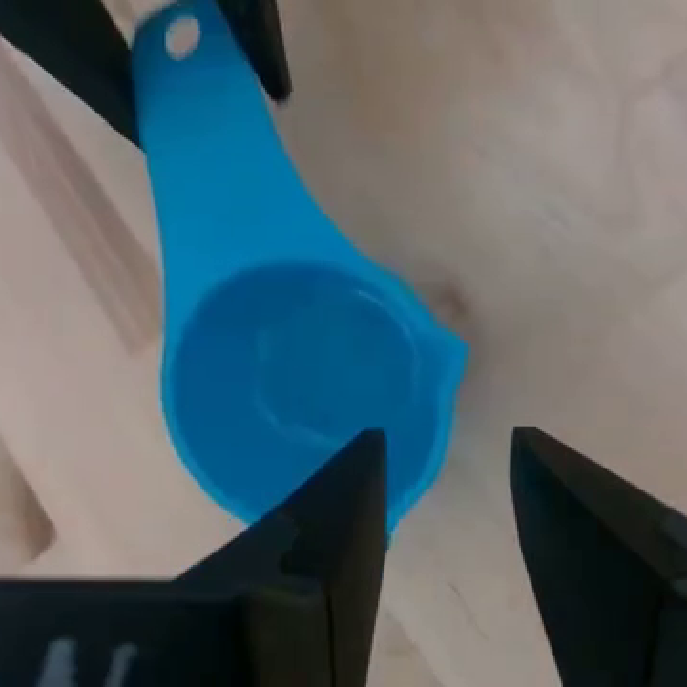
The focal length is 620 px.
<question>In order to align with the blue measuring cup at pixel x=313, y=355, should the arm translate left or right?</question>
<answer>left</answer>
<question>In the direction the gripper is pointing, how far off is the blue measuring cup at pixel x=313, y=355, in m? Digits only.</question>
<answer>0.061</answer>
